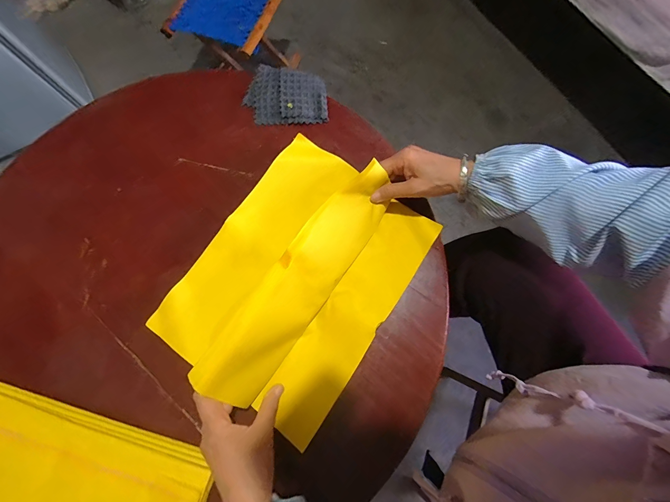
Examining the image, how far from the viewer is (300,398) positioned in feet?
1.245

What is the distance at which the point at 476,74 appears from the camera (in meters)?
1.288

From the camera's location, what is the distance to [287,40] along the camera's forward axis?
3.726ft

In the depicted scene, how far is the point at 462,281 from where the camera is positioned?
495 millimetres

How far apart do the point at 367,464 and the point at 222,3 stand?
112.5 centimetres

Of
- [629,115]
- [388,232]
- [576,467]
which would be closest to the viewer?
[576,467]

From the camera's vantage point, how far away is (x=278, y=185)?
445 mm

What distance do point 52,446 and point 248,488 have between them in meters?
0.266

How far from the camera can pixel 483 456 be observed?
0.268 meters

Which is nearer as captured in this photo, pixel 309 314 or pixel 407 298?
pixel 309 314

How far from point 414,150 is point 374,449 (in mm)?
399

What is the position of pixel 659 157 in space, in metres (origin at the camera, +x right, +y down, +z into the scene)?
(1.094, -0.314, 1.023)

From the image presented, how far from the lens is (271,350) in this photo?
1.203 feet

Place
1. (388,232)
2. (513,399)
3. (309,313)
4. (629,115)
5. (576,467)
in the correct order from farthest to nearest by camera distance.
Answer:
1. (629,115)
2. (388,232)
3. (309,313)
4. (513,399)
5. (576,467)

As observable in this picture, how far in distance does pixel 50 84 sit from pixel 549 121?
173.4cm

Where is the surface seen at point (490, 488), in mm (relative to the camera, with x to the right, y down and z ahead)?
(126, 193, 247)

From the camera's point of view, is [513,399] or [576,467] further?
[513,399]

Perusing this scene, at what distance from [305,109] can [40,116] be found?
1065mm

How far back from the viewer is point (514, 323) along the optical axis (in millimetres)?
448

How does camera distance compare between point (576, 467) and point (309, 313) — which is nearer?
point (576, 467)

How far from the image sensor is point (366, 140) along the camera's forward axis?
51.2cm

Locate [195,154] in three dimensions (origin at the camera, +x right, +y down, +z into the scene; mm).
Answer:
(-233, -161, 508)

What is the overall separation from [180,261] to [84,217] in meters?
0.157
